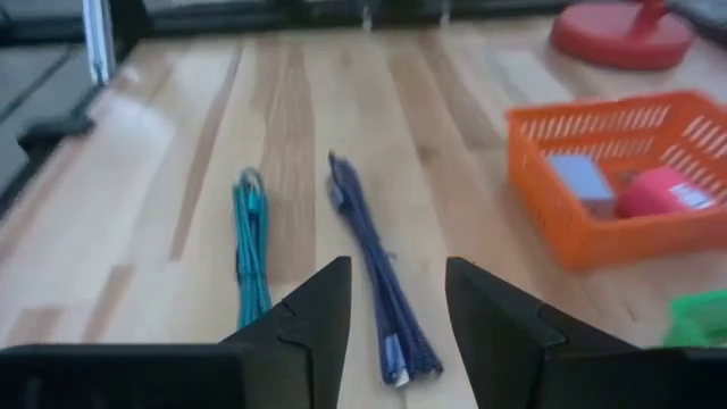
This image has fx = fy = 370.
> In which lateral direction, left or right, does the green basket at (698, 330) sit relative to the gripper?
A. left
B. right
B
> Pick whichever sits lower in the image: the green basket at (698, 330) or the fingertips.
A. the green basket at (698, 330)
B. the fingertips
A
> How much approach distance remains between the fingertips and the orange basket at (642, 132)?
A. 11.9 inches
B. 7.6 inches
B
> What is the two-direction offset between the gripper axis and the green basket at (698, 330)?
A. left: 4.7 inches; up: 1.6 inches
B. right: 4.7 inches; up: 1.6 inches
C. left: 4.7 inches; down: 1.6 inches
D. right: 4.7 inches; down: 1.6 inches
D
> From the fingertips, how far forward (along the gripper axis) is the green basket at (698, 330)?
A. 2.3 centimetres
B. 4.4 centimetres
A
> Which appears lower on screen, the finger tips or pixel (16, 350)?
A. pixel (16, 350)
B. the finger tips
A
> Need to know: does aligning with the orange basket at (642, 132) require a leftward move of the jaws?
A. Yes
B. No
B
